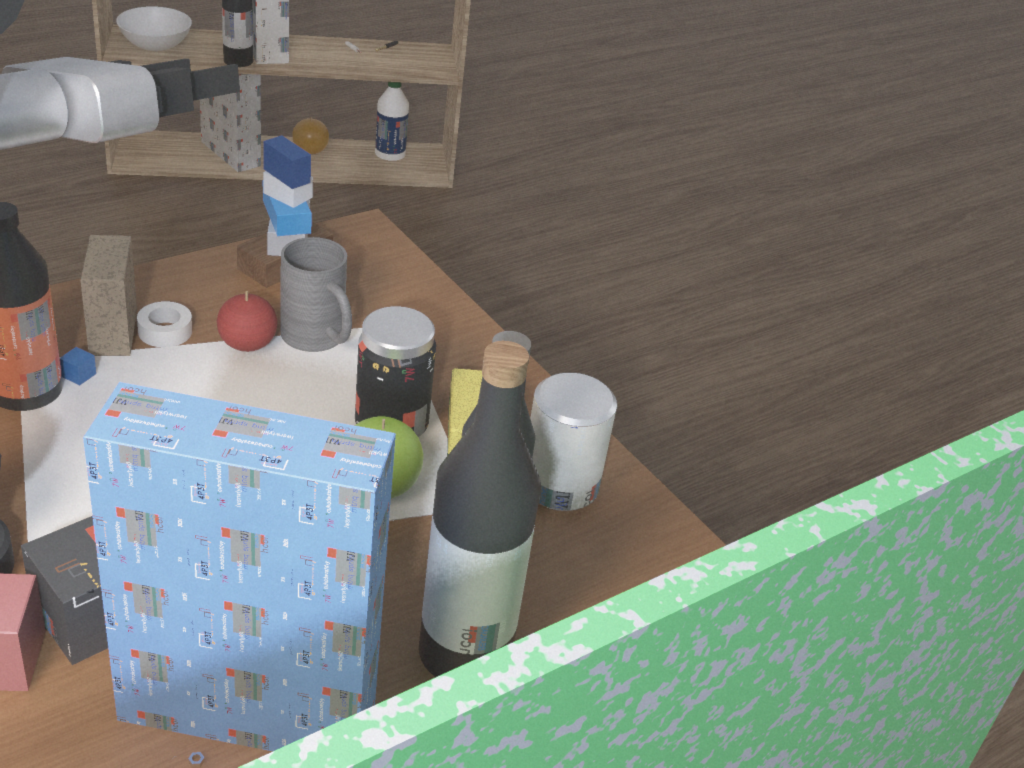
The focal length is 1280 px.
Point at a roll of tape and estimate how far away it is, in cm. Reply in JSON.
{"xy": [164, 315], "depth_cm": 133.0}
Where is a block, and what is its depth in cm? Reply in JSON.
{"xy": [287, 162], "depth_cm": 134.4}
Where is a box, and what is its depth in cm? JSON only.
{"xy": [109, 295], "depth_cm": 123.5}
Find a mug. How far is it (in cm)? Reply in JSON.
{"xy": [314, 295], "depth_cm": 128.0}
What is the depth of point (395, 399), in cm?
118.4
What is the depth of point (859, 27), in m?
3.862
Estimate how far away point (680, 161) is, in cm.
304.9
